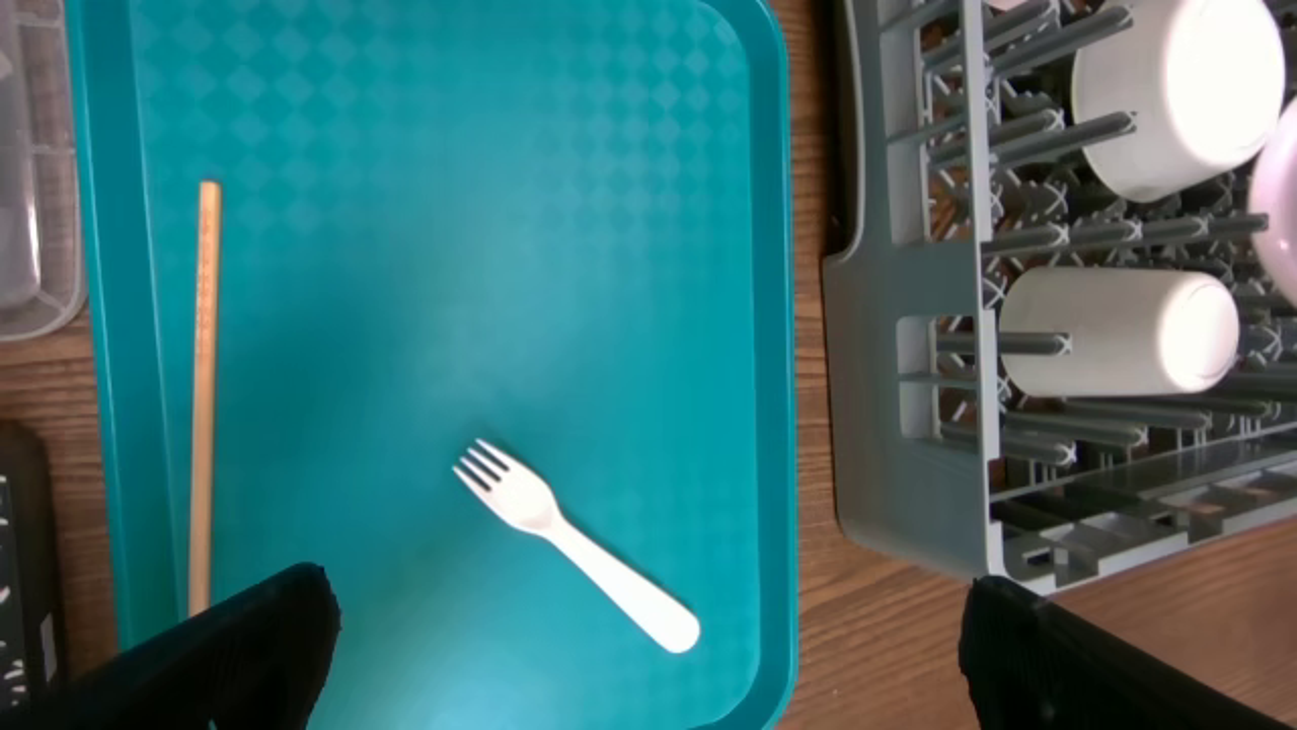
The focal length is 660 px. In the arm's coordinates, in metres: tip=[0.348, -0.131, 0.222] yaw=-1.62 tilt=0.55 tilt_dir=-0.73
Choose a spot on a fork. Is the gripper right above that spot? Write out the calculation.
Fork: pixel (497, 477)
Going straight down, the gripper lands at: (473, 422)
Error right in the image ≈ 0.010 m
Error up in the image ≈ -0.027 m
Image right, in the arm's axes = (cos(yaw), sin(yaw)) = (cos(-1.62), sin(-1.62)) = (-0.049, -0.999)
Image up, in the arm's axes = (-sin(yaw), cos(yaw)) = (0.999, -0.049)
Move = error right * image right + error up * image up = 0.010 * (-0.049, -0.999) + (-0.027) * (0.999, -0.049) = (-0.027, -0.009) m
New position = tip + move = (0.348, -0.131) + (-0.027, -0.009) = (0.321, -0.140) m
Length of the move = sqrt((-0.027)^2 + (-0.009)^2) = 0.028 m
Lined up (within 0.02 m)? 0.028 >= 0.02, so no
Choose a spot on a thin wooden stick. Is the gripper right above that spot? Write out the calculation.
Thin wooden stick: pixel (209, 193)
Going straight down, the gripper lands at: (473, 422)
Error right in the image ≈ -0.105 m
Error up in the image ≈ 0.096 m
Image right, in the arm's axes = (cos(yaw), sin(yaw)) = (cos(-1.62), sin(-1.62)) = (-0.049, -0.999)
Image up, in the arm's axes = (-sin(yaw), cos(yaw)) = (0.999, -0.049)
Move = error right * image right + error up * image up = -0.105 * (-0.049, -0.999) + 0.096 * (0.999, -0.049) = (0.101, 0.100) m
New position = tip + move = (0.348, -0.131) + (0.101, 0.100) = (0.449, -0.031) m
Length of the move = sqrt(0.101^2 + 0.100^2) = 0.142 m
Lined up (within 0.02 m)? 0.142 >= 0.02, so no
